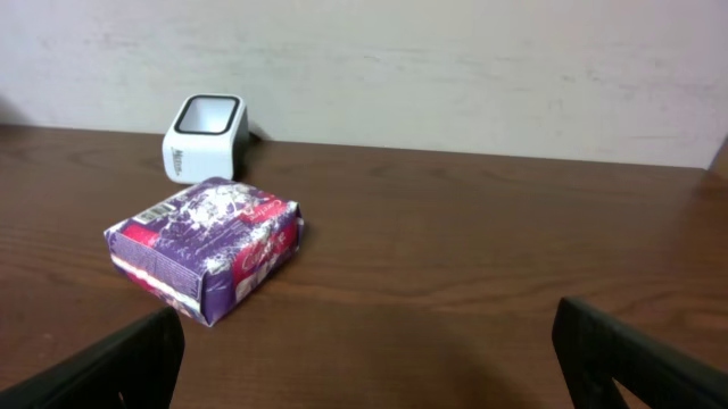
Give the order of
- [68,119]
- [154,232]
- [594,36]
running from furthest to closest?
[68,119] → [594,36] → [154,232]

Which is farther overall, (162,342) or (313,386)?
(313,386)

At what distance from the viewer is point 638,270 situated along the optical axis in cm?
37.0

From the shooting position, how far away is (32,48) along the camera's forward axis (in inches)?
22.00

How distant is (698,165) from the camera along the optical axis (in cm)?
59.7

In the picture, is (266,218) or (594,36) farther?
(594,36)

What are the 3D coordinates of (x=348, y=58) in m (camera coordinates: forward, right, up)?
(0.542, -0.018, 0.213)

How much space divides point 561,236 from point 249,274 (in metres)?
0.339

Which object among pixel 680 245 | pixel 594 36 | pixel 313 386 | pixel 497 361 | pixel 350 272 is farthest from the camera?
pixel 594 36

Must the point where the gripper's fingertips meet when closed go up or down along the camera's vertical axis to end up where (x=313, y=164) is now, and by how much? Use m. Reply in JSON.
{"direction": "up", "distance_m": 0.092}

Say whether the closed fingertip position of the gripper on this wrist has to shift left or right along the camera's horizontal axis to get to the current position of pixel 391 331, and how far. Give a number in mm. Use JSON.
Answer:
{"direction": "right", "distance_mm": 25}

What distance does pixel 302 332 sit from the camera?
289mm

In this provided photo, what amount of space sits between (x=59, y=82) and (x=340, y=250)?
0.559 meters

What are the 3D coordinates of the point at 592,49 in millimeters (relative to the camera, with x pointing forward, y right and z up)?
(517, 328, 218)

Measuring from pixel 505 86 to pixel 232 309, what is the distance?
48.3 cm

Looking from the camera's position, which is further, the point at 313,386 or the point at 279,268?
the point at 279,268

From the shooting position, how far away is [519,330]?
301 mm

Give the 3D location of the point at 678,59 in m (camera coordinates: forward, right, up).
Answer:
(0.518, 0.450, 0.203)

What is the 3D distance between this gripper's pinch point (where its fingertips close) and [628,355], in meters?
0.058

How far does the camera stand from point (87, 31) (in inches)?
21.33

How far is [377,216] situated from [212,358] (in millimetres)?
232

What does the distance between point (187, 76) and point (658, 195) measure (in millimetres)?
713

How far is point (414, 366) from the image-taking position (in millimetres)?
268

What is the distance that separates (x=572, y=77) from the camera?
21.19 inches

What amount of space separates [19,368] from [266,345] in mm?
166

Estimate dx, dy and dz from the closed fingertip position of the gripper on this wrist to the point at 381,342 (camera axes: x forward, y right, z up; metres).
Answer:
(0.189, 0.016, -0.073)

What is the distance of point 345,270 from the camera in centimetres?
35.2
